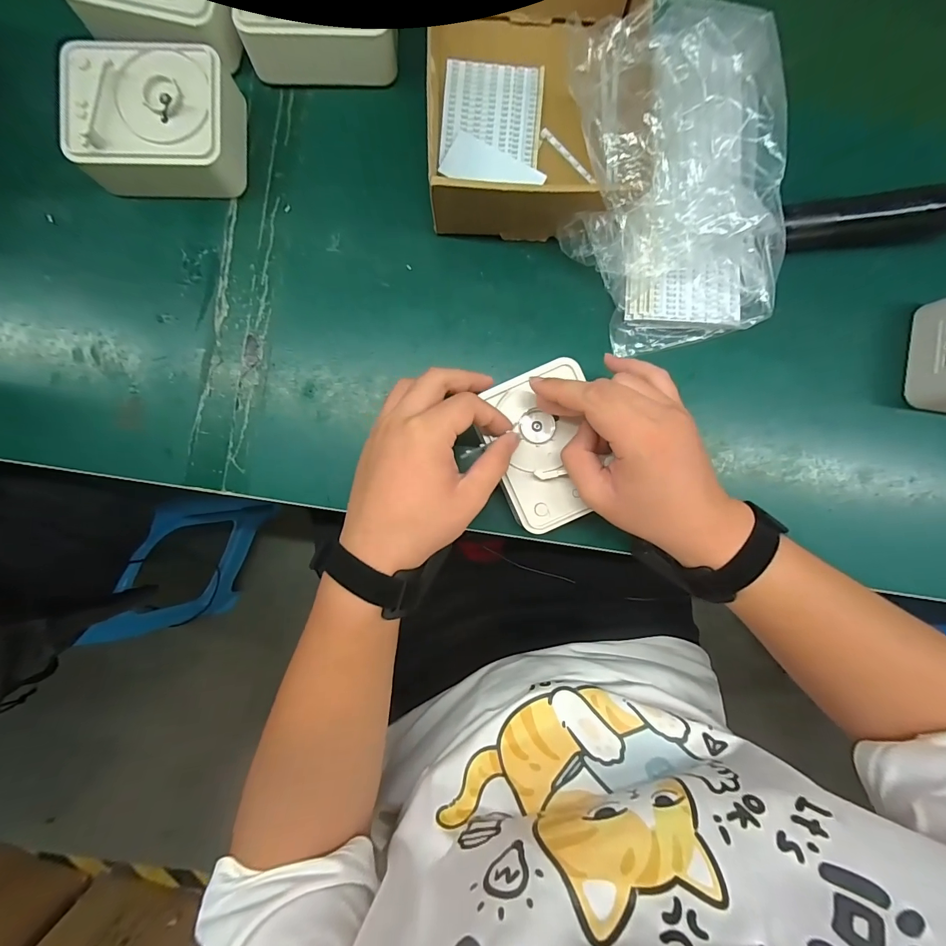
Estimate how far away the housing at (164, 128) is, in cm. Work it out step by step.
Endpoints: (59, 119), (247, 119)
Physical size ≈ 15.9 cm
Size in pixels = 247 - 59 = 188 px
Focal length ≈ 410 px
Depth = focal length * physical size / size in pixels = 410 * 15.9 / 188 = 34.7 cm
